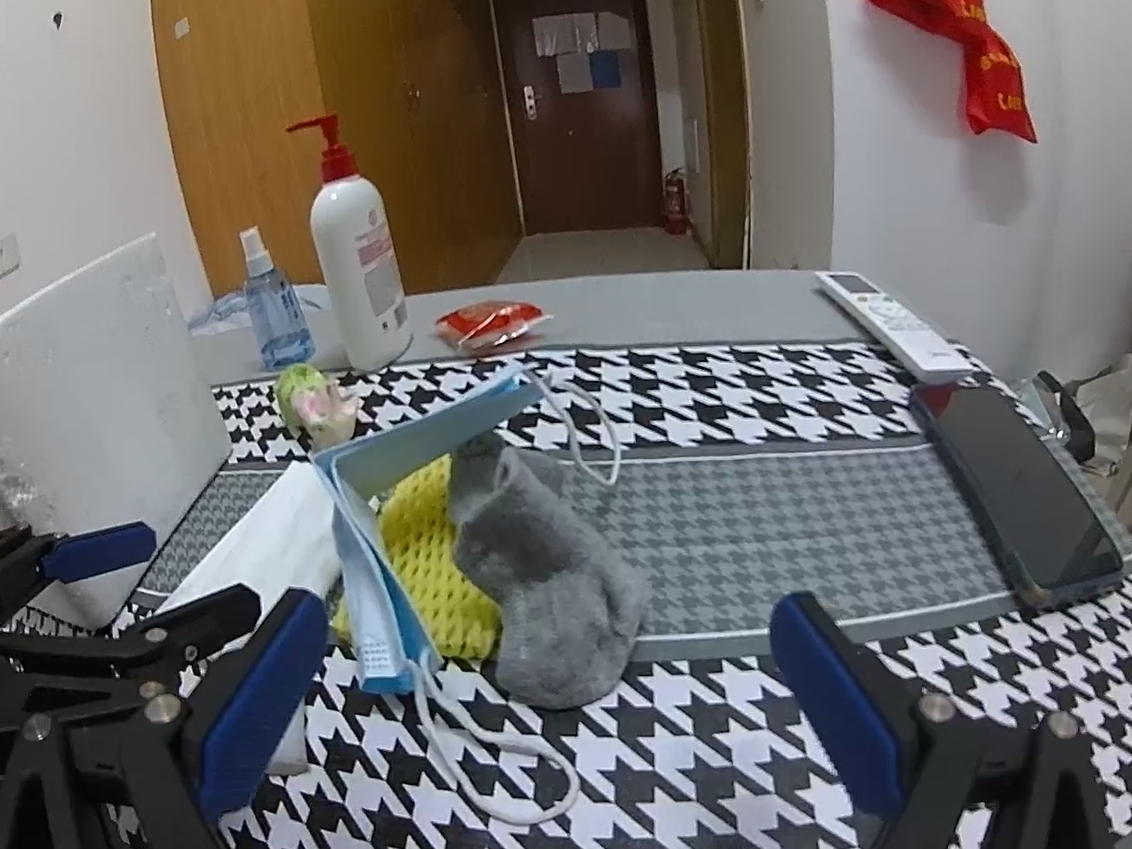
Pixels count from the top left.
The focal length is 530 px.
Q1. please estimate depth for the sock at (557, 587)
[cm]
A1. roughly 16.5 centimetres

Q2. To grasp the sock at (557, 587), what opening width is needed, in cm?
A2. roughly 4.6 centimetres

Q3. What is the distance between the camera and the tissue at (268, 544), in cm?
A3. roughly 21.5 centimetres

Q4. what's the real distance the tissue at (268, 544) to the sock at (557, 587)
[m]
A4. roughly 0.140 metres

